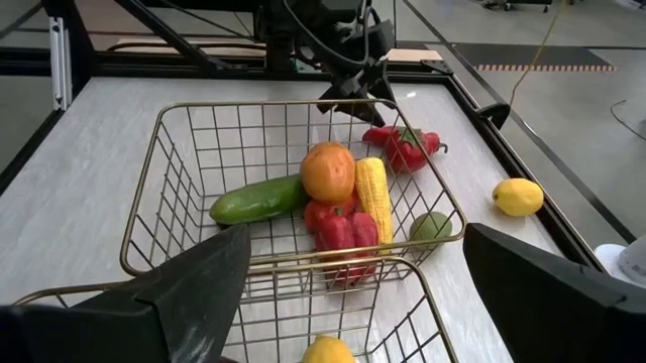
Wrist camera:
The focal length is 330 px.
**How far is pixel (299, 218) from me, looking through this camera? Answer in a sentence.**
I'd estimate 42.5 cm.

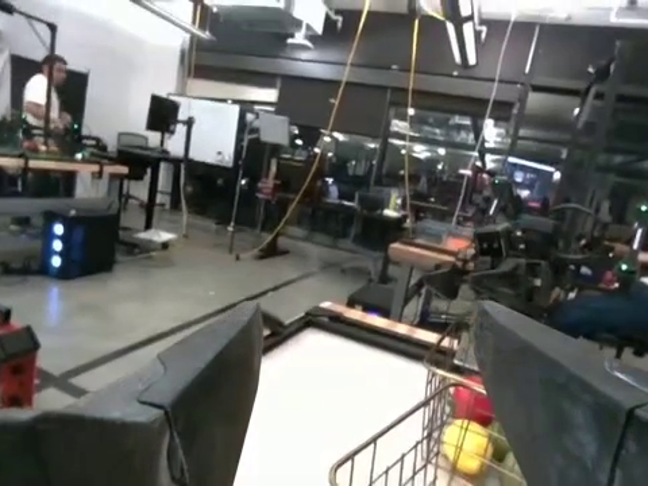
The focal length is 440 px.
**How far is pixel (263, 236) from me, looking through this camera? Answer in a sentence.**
I'd estimate 535.1 cm.

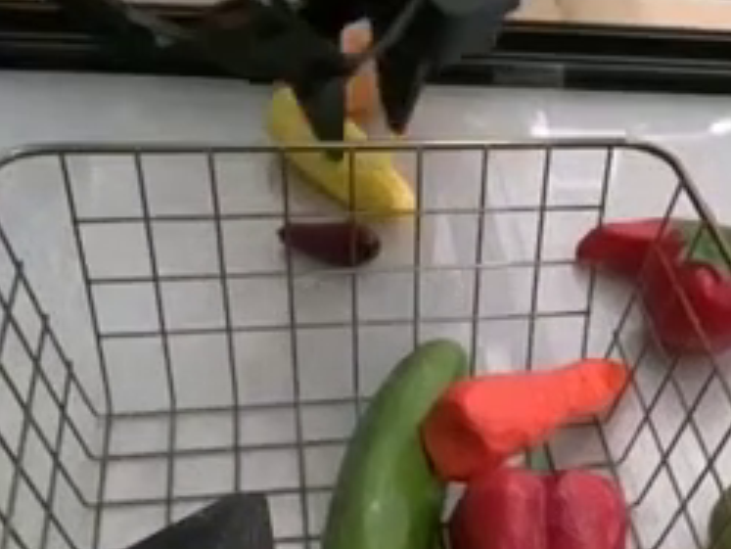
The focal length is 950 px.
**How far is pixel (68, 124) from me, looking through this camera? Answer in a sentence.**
I'd estimate 64.0 cm.

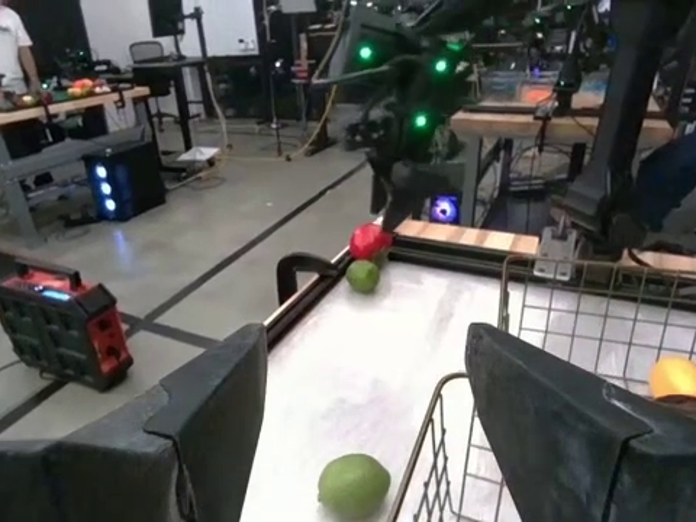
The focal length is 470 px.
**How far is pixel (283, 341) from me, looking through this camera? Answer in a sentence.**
I'd estimate 61.4 cm.

